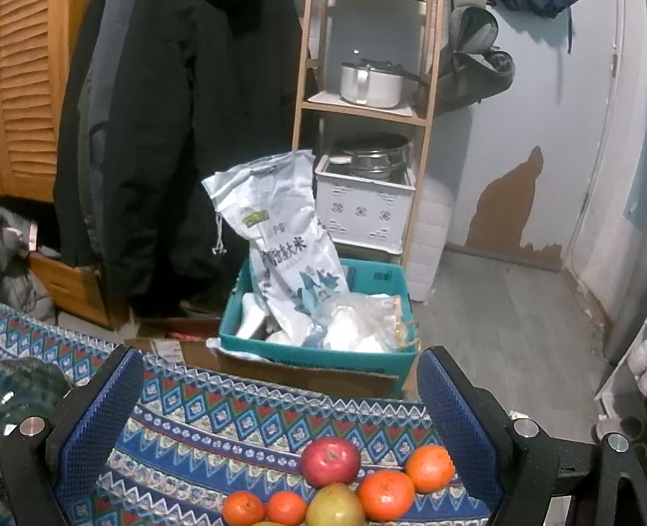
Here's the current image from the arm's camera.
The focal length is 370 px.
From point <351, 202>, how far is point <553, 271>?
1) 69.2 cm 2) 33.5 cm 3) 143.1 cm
3)
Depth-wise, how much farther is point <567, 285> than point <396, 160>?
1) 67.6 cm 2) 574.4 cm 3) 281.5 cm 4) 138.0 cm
1)
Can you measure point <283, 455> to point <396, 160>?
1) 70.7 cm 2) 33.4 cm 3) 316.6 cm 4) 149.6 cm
1)
